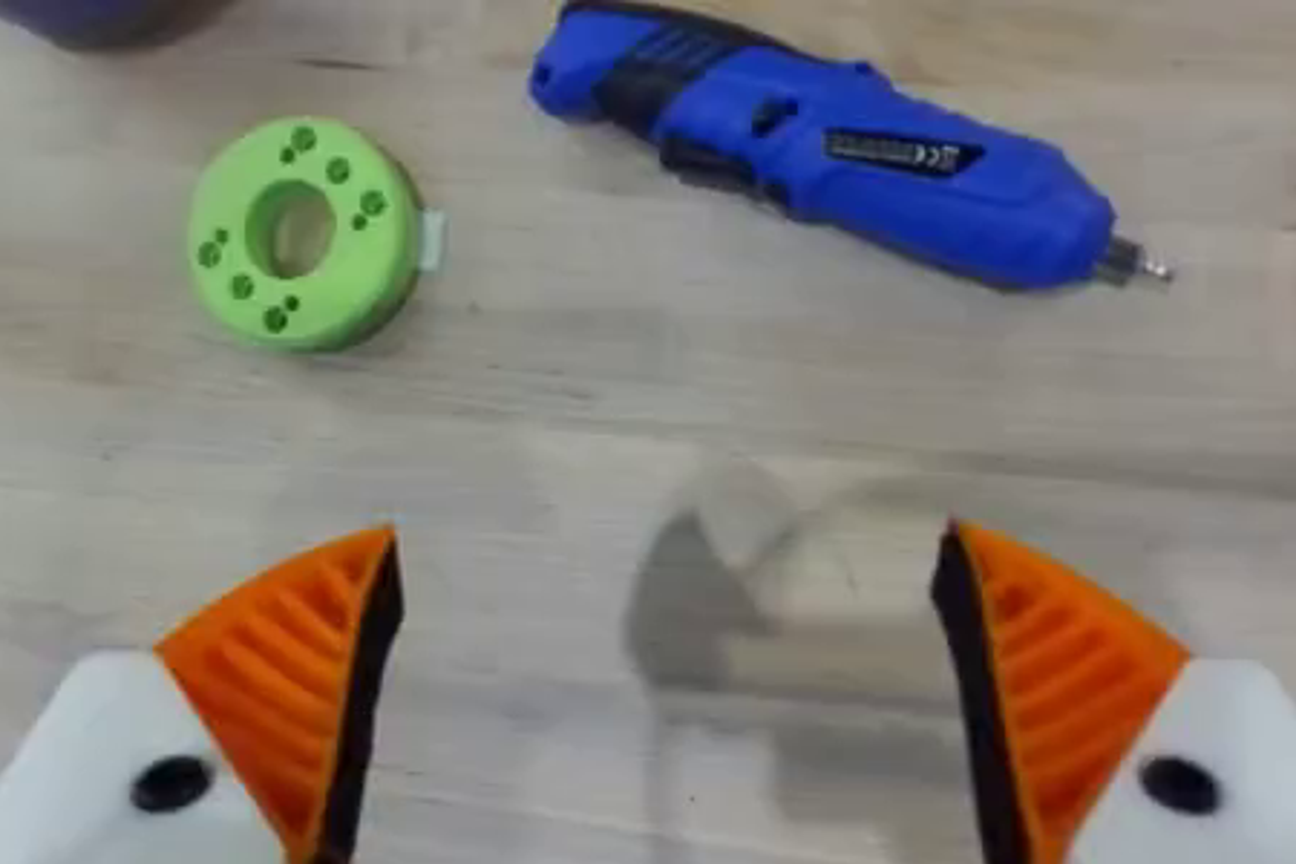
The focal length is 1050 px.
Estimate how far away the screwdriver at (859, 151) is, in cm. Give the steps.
Physical size ≈ 5.1 cm
Opposite edges: (834, 223), (886, 76)
Apparent size = √((886 − 834)² + (223 − 76)²) = 156 px
Depth = focal length × physical size ÷ apparent size = 1050 × 5.1 ÷ 156 = 34.3 cm
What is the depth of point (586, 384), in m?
0.399
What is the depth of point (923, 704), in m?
0.376
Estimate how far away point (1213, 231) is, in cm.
36.3
